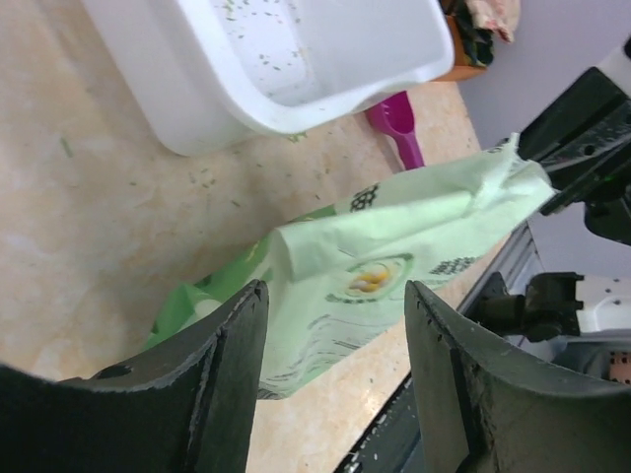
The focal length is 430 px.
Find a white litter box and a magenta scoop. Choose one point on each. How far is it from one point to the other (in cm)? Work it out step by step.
White litter box: at (296, 64), depth ≈ 48.2 cm
Magenta scoop: at (391, 113), depth ≈ 56.3 cm
Gap in the image plane ≈ 12.3 cm
Depth gap = 56.3 - 48.2 = 8.1 cm
Total distance = √(gap in the image plane² + depth gap²) = √(12.3² + 8.1²) = 14.7 cm
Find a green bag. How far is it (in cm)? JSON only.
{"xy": [420, 224], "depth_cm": 19.0}
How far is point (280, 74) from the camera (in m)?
0.46
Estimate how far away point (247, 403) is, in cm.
11.6
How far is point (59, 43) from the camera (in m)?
0.31
